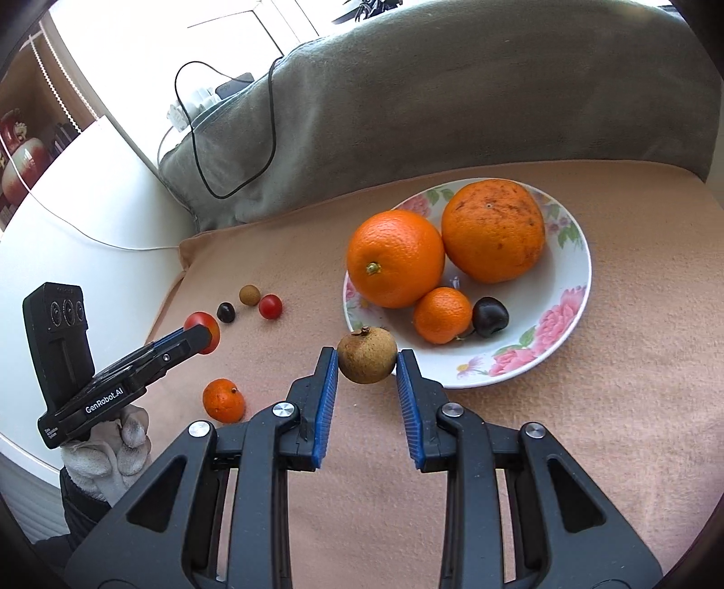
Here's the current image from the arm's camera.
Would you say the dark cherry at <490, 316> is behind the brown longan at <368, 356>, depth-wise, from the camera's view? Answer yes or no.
yes
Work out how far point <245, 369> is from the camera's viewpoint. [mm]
approx. 257 mm
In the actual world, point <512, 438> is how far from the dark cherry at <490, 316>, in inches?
approx. 3.9 in
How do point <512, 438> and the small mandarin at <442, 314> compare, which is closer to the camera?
point <512, 438>
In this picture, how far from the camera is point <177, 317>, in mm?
approx. 400 mm
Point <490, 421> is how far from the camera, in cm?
approx. 13.6 cm
